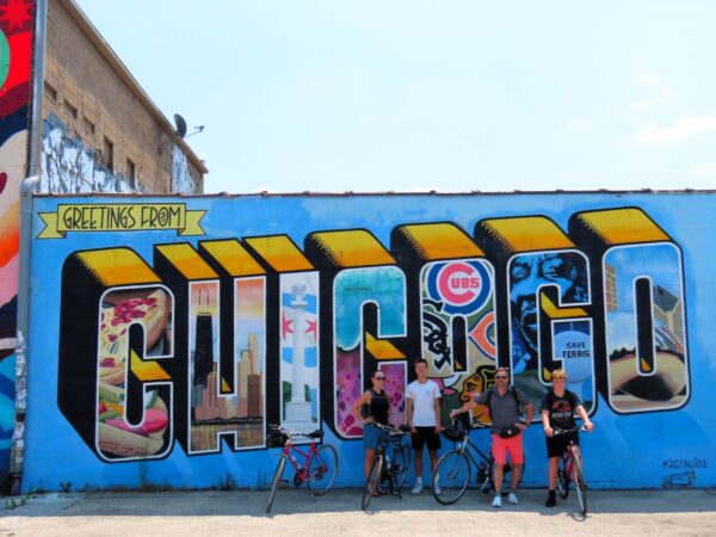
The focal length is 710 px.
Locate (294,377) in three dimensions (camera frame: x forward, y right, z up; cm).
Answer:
(1004, -90, -154)

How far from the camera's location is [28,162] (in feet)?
34.1

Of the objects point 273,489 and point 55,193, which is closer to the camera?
point 273,489

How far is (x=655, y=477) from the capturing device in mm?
9906

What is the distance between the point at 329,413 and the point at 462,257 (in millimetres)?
2904

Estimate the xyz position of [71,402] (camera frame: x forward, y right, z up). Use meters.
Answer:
(9.95, -4.00, -1.87)

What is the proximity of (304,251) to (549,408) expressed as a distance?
3.97 meters

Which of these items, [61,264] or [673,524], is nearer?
[673,524]

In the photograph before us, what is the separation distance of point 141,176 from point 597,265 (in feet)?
39.5

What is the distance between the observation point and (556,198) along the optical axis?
1036 centimetres

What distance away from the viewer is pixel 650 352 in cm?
1010

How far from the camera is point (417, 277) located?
10203 mm

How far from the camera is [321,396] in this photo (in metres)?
10.0

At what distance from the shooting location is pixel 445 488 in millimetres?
9305

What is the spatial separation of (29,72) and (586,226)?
27.7 feet

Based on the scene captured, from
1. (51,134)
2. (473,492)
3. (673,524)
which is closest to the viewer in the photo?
(673,524)

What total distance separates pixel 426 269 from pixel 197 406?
3.76 meters

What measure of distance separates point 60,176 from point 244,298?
13.7 ft

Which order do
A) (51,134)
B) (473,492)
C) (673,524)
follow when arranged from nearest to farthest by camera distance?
(673,524) → (473,492) → (51,134)

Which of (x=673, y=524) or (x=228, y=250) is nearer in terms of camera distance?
(x=673, y=524)

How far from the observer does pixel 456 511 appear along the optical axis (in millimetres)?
8641

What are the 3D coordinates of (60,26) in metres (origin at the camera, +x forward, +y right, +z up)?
(13.58, -5.66, 4.60)

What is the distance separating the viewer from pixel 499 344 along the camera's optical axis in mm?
10117
